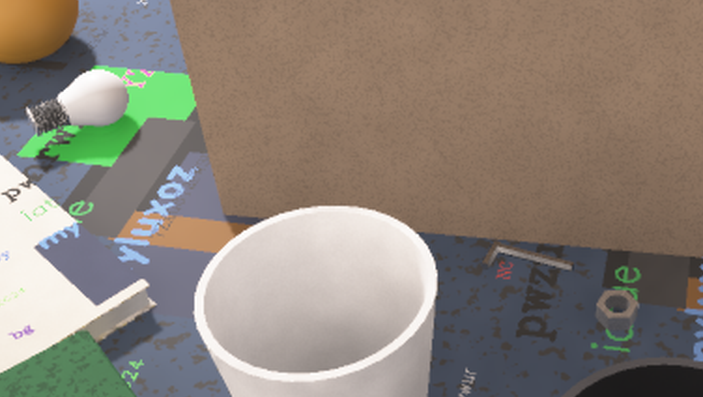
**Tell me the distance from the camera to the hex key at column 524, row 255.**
approx. 492 millimetres

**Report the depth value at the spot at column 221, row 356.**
approx. 341 millimetres

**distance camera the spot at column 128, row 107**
approx. 621 millimetres

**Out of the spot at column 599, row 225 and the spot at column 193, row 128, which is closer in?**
the spot at column 599, row 225

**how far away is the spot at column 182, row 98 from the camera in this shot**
approx. 623 millimetres

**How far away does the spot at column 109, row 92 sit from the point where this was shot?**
approx. 591 millimetres

